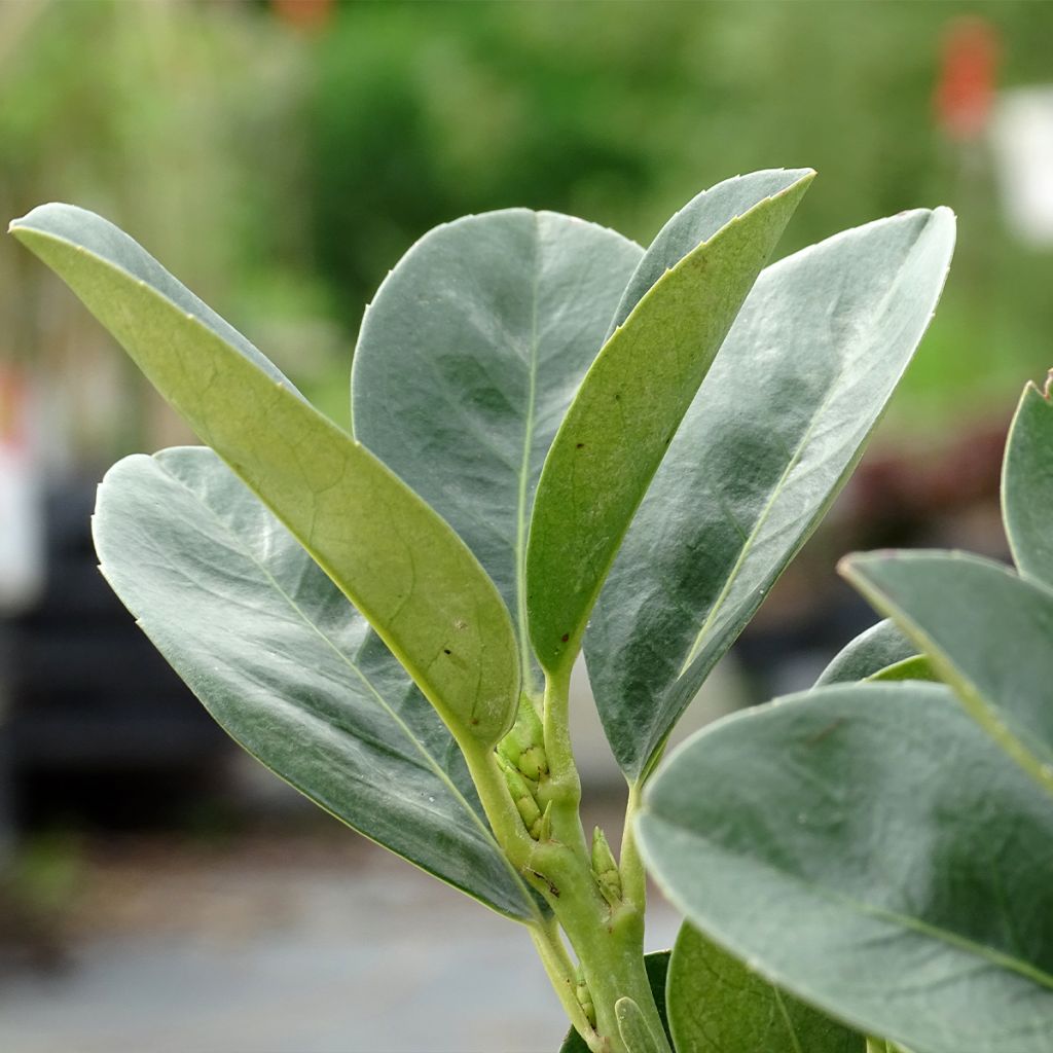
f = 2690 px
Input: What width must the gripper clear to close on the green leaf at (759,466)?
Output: roughly 27 mm
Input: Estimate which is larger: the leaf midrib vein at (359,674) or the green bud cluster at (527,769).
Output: the leaf midrib vein
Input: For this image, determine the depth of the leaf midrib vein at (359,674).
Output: roughly 274 mm
